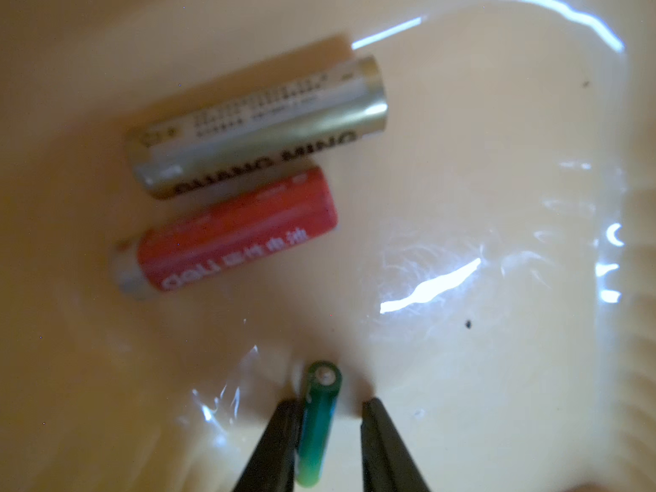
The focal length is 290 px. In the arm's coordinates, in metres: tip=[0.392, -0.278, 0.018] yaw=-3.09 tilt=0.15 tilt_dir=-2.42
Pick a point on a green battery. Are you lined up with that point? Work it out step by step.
Green battery: at (322, 373)
Going straight down, the gripper lands at: (332, 410)
Offset right in the image ≈ -0.003 m
Offset up in the image ≈ 0.016 m
Image right, in the arm's axes = (cos(yaw), sin(yaw)) = (cos(-3.09), sin(-3.09)) = (-0.999, -0.052)
Image up, in the arm's axes = (-sin(yaw), cos(yaw)) = (0.052, -0.999)
Move = offset right · image right + offset up · image up = -0.003 · (-0.999, -0.052) + 0.016 · (0.052, -0.999) = (0.004, -0.016) m
Target = tip + move = (0.392, -0.278) + (0.004, -0.016) = (0.396, -0.294) m
Distance to move = √(0.004² + (-0.016)²) = 0.016 m
Lined up (within 0.02 m)? 0.016 < 0.02, so yes
